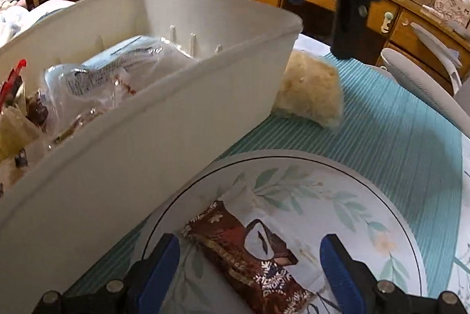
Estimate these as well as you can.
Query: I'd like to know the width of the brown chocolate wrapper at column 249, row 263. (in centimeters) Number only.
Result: 3.8
